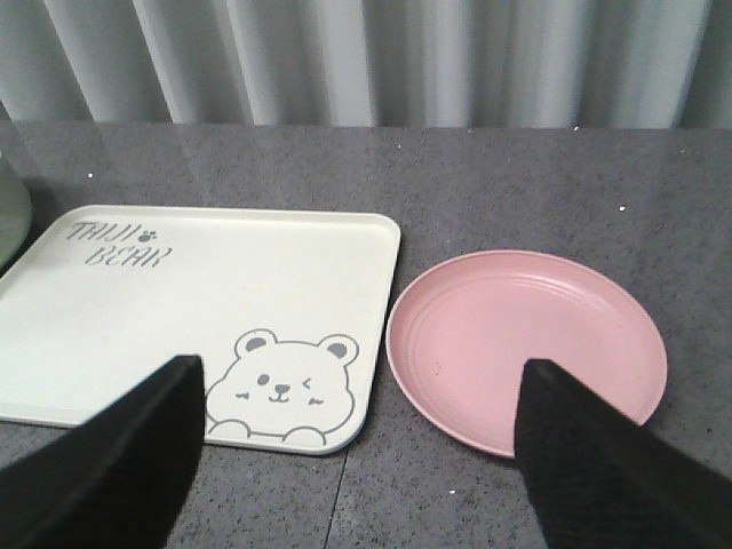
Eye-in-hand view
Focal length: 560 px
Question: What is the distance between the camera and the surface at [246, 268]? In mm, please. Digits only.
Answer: 541

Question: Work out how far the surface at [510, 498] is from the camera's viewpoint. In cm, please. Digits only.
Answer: 35.9

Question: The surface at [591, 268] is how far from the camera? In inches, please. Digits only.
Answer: 20.0

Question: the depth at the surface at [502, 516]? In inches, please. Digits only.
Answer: 13.8

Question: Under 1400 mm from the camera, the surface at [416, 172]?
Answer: yep

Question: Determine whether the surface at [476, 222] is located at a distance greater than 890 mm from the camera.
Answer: nope

